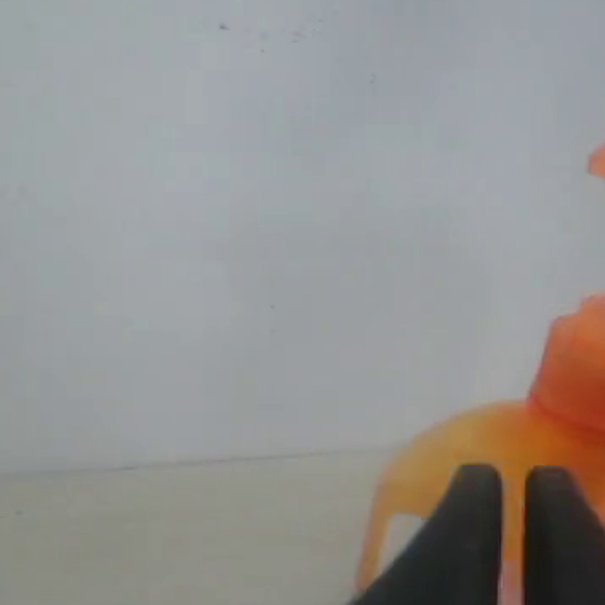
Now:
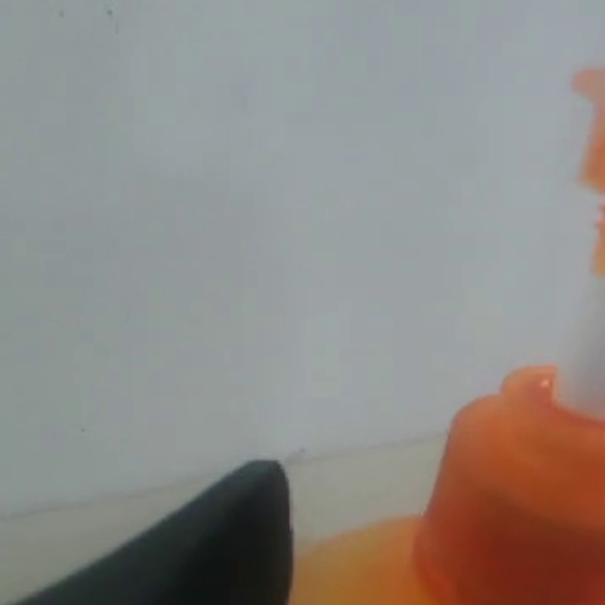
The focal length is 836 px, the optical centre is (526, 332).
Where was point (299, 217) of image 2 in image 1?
[502, 245]
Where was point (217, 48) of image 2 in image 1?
[447, 114]
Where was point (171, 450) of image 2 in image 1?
[397, 427]
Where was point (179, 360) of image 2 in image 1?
[407, 355]
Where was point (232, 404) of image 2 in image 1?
[444, 394]
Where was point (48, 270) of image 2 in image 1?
[321, 280]
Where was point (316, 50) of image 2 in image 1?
[521, 112]
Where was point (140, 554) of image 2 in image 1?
on the gripper
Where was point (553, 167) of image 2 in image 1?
out of view
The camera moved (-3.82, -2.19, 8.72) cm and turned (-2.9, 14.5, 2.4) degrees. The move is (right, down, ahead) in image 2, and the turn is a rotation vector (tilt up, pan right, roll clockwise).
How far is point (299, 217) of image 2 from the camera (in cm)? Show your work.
In image 1: (502, 245)
Lens distortion: small
Corrected for the turn = (502, 245) rotated by (2.9, -14.5, -2.4) degrees = (278, 203)
Parallax in x = 278 − 299 = -21 px
Pixels from centre = 278 − 526 = -248 px
Depth = (focal length × move right − pixels from centre × move ahead) ÷ parallax = (836 × (-3.82) − (-248) × 8.72) ÷ (-21) = (-3193.52 − (-2162.56)) ÷ (-21) = -1030.96 ÷ (-21) = 49.1 cm
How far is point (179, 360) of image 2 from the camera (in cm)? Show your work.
In image 1: (407, 355)
Lens distortion: small
Corrected for the turn = (407, 355) rotated by (2.9, -14.5, -2.4) degrees = (178, 323)
Parallax in y = 323 − 360 = -37 px
Pixels from centre = 323 − 332 = -9 px
Depth = (focal length × move down − pixels from centre × move ahead) ÷ parallax = (836 × (-2.19) − (-9) × 8.72) ÷ (-37) = (-1830.84 − (-78.48)) ÷ (-37) = -1752.36 ÷ (-37) = 47.4 cm
